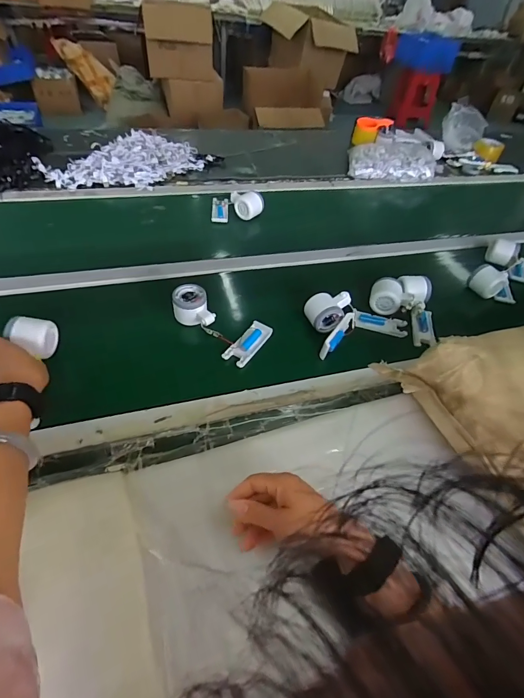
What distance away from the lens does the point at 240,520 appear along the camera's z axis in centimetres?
38.7

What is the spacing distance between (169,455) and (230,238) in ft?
1.934

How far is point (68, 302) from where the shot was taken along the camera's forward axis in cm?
74.5

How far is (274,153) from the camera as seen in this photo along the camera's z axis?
5.599ft

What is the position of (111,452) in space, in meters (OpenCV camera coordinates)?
(-0.199, 0.137, 0.473)

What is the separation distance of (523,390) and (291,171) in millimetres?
1750

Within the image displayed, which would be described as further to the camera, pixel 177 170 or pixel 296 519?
pixel 177 170

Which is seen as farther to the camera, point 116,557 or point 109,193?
point 109,193

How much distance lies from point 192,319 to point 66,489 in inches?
12.55

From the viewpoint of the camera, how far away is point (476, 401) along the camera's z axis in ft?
1.428

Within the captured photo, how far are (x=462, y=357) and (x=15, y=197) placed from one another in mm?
1001

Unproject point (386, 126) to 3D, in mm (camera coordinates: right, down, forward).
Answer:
(441, -788, 1266)

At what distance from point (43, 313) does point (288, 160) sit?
1462 mm

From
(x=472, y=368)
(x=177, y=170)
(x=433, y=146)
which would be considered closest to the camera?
(x=472, y=368)

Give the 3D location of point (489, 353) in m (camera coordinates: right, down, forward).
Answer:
(0.295, 0.006, 0.462)

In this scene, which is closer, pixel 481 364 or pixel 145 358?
pixel 481 364

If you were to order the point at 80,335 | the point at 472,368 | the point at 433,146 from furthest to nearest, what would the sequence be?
the point at 433,146
the point at 80,335
the point at 472,368

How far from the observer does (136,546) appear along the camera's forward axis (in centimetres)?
40.7

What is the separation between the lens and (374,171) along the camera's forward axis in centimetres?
108.5

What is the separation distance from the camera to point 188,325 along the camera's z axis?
637 mm

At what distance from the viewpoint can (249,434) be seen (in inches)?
20.18

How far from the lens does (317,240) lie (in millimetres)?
1185

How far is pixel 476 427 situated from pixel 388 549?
0.595ft
